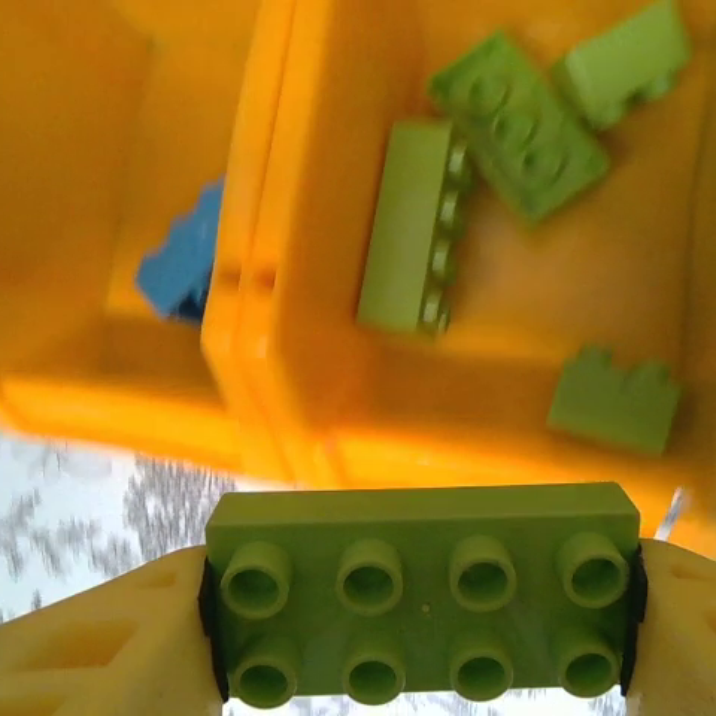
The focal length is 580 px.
Determine the bigger item in real life: the lime green brick seen at (612, 406) or the lime green lego seen at (536, 152).
a) the lime green brick
b) the lime green lego
b) the lime green lego

Would a person carrying the blue lego seen at (172, 275) over to the lime green brick seen at (612, 406) have to move it toward the right or the left side of the photo?
a) right
b) left
a) right

In the photo, is the lime green lego seen at (536, 152) right or left of the blue lego seen at (172, 275)?
a) right
b) left
a) right

